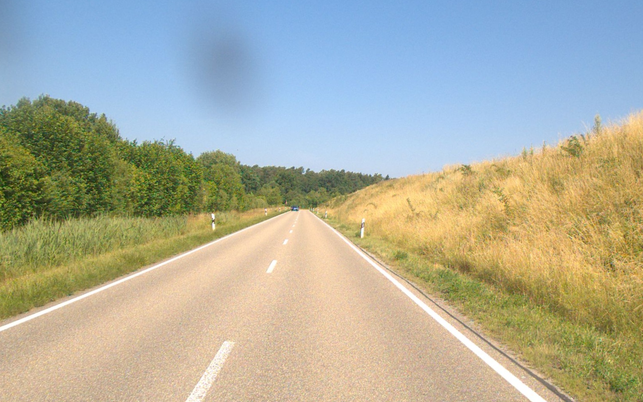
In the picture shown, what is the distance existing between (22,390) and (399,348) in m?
3.85

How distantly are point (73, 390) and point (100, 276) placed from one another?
26.5 ft

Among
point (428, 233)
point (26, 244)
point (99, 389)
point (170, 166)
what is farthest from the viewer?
point (170, 166)

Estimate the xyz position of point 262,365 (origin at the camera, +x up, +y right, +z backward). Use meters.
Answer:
(-1.53, -0.58, -6.73)

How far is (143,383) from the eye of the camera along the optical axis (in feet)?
19.6

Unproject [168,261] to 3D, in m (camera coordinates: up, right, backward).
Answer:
(-1.52, -4.06, -18.38)

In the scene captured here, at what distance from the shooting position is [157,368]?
6629 mm

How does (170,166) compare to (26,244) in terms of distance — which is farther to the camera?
(170,166)

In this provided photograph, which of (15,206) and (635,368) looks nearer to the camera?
(635,368)

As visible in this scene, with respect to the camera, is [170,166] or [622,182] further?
[170,166]

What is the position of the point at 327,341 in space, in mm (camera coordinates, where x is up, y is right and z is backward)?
(-1546, 68, -7930)

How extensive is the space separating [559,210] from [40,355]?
1380 centimetres

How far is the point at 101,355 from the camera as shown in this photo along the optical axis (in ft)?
23.4

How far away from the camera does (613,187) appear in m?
16.2

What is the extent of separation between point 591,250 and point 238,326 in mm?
7102

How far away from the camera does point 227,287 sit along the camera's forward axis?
42.2ft

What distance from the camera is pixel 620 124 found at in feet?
81.2

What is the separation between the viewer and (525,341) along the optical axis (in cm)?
796

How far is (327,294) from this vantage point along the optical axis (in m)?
12.2

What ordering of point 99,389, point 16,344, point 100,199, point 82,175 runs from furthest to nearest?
point 100,199
point 82,175
point 16,344
point 99,389

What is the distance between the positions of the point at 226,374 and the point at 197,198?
69240 millimetres

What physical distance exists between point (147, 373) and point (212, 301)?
186 inches

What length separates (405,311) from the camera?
1037 cm
